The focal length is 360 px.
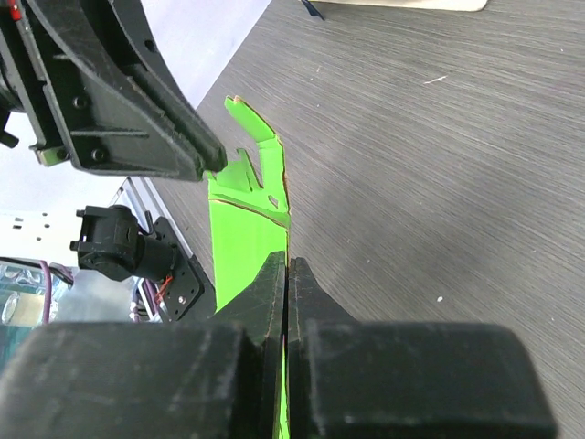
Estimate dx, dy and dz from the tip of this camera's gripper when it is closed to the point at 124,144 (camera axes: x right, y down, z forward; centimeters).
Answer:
(-9.2, -5.9, 4.9)

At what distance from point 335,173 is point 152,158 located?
27.3 centimetres

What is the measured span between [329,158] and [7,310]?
0.781 m

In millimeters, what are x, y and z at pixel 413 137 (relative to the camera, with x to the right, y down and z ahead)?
(129, -88, 384)

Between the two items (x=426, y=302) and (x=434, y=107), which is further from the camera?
(x=434, y=107)

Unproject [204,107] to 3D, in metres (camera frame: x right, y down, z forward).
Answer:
(-0.171, -0.213, 0.681)

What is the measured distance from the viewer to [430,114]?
1.250 feet

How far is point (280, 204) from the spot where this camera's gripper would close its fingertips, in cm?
2.4

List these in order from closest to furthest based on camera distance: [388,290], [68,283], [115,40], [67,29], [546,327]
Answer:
1. [67,29]
2. [115,40]
3. [546,327]
4. [388,290]
5. [68,283]

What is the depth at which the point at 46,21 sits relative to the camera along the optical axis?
6.48 inches

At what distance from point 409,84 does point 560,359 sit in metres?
0.305

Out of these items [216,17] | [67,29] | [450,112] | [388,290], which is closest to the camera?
[67,29]

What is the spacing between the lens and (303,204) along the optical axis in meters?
0.448

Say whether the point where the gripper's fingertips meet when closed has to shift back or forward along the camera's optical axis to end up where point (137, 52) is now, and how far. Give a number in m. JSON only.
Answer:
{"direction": "forward", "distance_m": 0.042}

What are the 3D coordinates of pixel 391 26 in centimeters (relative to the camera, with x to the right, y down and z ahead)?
(12.6, -24.8, 45.7)

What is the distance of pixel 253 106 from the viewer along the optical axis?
585mm

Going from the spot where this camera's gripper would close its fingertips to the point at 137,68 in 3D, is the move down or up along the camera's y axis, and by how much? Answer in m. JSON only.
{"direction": "up", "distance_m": 0.099}

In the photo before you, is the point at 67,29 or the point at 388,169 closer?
the point at 67,29

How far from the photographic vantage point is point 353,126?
0.441 m

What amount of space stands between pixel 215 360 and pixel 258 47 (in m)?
0.686

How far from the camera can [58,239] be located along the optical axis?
43.7 cm

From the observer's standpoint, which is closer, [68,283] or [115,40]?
[115,40]

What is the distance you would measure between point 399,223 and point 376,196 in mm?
44

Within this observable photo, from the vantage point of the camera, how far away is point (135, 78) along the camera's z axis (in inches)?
7.50

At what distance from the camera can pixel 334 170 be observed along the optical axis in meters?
0.437

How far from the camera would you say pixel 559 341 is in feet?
0.839

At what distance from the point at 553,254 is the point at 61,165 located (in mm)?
790
